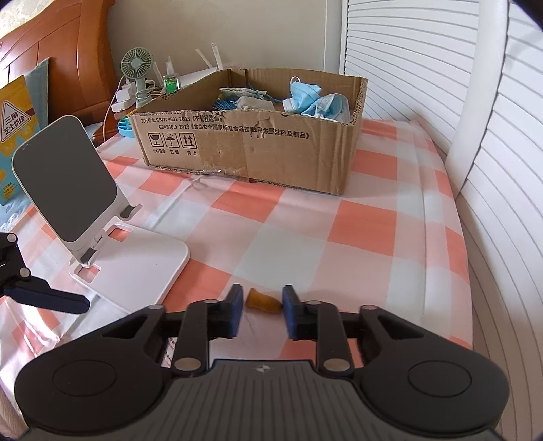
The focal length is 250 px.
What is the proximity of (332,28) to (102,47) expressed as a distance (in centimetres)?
82.8

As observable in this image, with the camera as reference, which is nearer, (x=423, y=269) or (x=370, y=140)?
(x=423, y=269)

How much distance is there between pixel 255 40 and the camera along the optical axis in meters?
0.75

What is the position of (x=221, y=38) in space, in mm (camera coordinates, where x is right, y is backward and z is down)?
(-153, -733, -723)

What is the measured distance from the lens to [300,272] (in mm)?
181

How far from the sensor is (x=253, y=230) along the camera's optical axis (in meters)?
0.21

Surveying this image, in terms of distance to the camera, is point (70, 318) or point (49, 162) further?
point (70, 318)

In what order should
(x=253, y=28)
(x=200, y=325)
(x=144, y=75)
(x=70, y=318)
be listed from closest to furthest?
1. (x=200, y=325)
2. (x=70, y=318)
3. (x=144, y=75)
4. (x=253, y=28)

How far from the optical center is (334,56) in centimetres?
76.7

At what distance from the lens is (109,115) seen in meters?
0.70

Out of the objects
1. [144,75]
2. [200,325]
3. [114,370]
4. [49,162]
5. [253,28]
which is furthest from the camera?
[253,28]

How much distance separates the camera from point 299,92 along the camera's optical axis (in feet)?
0.98

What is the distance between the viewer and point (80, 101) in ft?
2.17

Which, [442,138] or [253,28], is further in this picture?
[253,28]

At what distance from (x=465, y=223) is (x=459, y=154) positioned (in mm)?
92

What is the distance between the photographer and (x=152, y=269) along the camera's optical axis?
0.605 feet

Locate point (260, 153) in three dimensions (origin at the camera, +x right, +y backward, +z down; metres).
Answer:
(-0.002, -0.229, -0.073)

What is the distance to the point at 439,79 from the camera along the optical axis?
0.29 meters

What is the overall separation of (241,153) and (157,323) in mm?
192

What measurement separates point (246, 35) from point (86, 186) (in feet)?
2.99

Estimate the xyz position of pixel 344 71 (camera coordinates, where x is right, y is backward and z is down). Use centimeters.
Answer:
(30.3, -76.3, -59.3)

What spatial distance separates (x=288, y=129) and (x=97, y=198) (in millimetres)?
162

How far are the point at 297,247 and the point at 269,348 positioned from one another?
8.3cm
